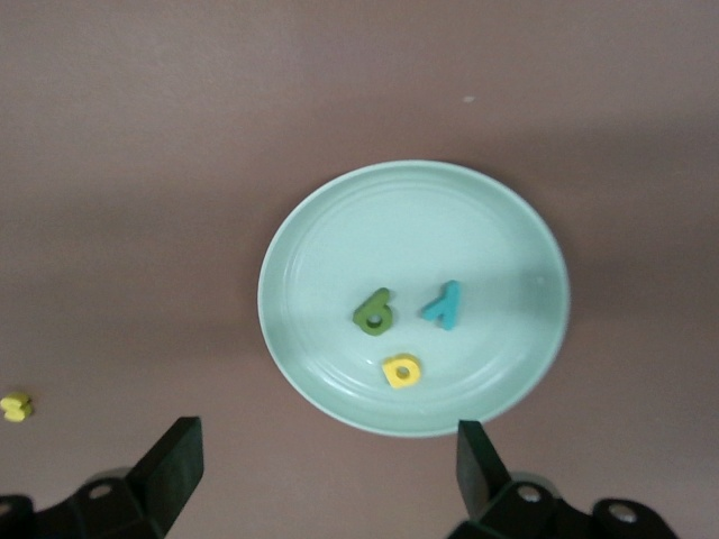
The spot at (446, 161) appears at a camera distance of 26.7 centimeters.
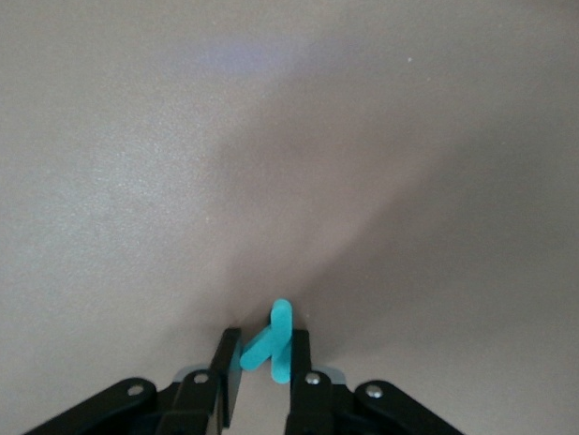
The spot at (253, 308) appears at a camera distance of 15.6 centimeters.
